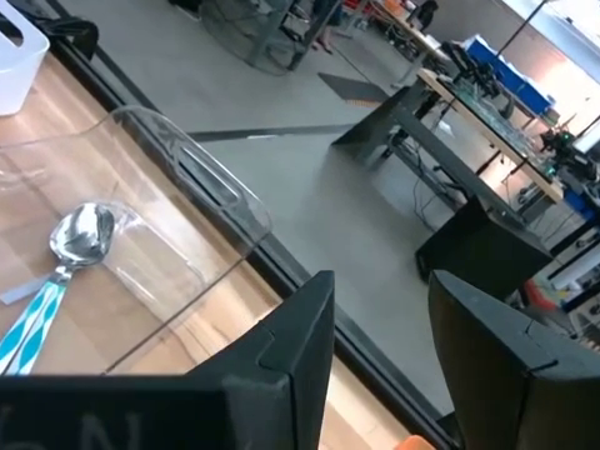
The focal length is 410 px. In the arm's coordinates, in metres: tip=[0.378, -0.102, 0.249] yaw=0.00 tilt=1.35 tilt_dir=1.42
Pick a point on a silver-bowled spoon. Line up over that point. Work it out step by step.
Silver-bowled spoon: pixel (81, 236)
Spot straight below the gripper: below the picture
Gap right in the picture ≈ -0.128 m
Gap up in the picture ≈ 0.185 m
Picture right, in the arm's axes = (cos(yaw), sin(yaw)) = (cos(0.00), sin(0.00)) = (1.000, 0.000)
Picture up, in the arm's axes = (-sin(yaw), cos(yaw)) = (0.000, 1.000)
Move = gap right * picture right + gap up * picture up = -0.128 * (1.000, 0.000) + 0.185 * (0.000, 1.000) = (-0.128, 0.185) m
New position = tip + move = (0.378, -0.102) + (-0.128, 0.185) = (0.250, 0.083) m
Distance to move = sqrt((-0.128)^2 + 0.185^2) = 0.225 m
Already lined up (within 0.02 m)? 0.225 >= 0.02, so no
